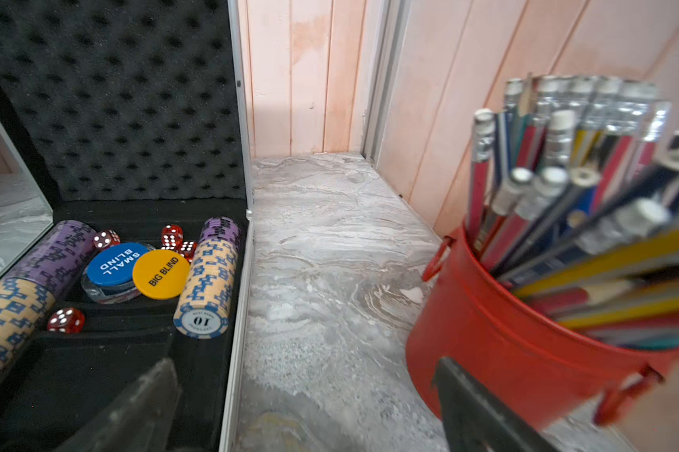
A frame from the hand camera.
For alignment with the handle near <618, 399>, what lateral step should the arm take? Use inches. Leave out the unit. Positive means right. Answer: +5.9
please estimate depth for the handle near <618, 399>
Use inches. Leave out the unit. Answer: 5.0
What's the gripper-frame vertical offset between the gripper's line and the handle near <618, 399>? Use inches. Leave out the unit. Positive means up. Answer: -1.6
